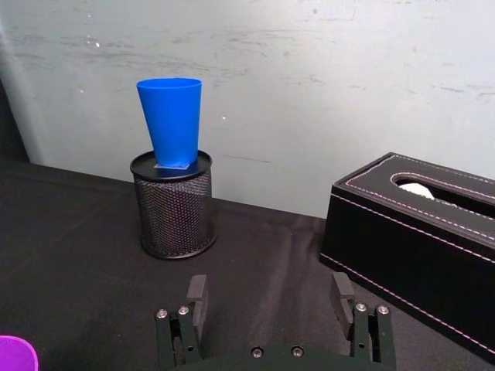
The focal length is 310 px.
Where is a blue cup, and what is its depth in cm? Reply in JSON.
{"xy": [171, 100], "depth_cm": 27.6}
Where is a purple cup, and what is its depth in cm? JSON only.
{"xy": [18, 353], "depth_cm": 15.4}
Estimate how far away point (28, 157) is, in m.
0.889
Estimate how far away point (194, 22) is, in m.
0.604
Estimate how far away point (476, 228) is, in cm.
22.2
